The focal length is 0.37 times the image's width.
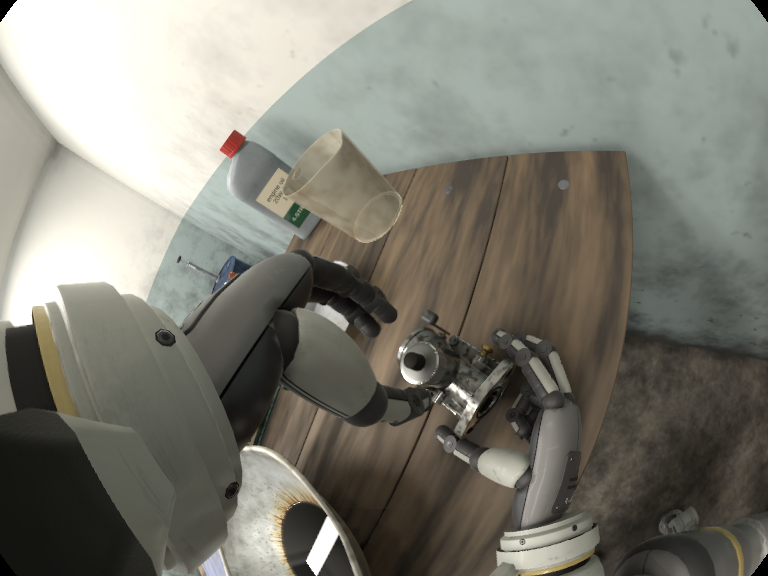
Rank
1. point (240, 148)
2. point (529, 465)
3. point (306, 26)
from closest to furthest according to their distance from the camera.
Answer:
point (529, 465) → point (306, 26) → point (240, 148)

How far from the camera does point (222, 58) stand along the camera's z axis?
0.958ft

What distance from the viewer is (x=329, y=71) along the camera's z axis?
29.8 cm

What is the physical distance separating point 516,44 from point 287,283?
0.984ft

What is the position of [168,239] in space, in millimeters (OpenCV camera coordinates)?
(-1888, -425, 1937)

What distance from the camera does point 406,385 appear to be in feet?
0.948

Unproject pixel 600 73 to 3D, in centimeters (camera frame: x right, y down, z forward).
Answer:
(21.1, -20.9, 15.8)

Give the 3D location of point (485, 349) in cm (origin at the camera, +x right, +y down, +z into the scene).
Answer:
(7.3, 4.4, 19.1)

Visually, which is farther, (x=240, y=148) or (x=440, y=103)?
(x=240, y=148)

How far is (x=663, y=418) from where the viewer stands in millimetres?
513

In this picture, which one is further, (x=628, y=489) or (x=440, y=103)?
(x=628, y=489)

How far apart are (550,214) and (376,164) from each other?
1.105ft

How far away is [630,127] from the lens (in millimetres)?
189

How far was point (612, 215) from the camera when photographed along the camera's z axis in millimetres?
208

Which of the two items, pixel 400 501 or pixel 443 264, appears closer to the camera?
pixel 400 501

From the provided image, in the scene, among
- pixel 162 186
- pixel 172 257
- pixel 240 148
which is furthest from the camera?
pixel 172 257

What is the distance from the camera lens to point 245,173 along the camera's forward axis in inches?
17.34

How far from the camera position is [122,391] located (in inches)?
0.93

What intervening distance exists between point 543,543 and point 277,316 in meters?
0.171

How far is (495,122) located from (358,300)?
299 millimetres

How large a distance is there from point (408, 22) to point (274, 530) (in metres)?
0.661

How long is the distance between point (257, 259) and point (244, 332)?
2817 millimetres

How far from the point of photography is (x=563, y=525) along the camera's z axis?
91 millimetres
